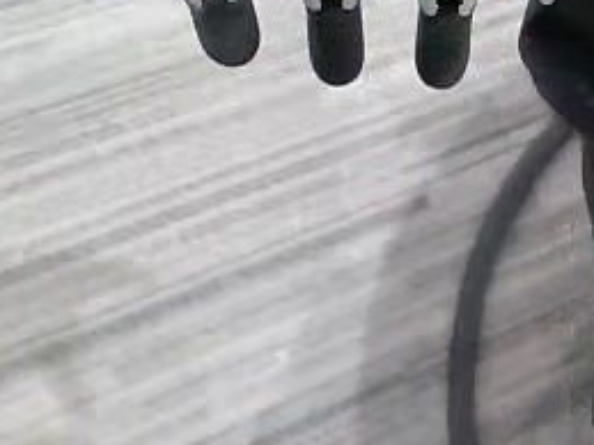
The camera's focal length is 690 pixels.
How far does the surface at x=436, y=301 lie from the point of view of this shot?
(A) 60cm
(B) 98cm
A
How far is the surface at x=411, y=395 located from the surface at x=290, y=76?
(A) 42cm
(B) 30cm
B
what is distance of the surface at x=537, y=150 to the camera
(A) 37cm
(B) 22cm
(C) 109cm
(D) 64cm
D
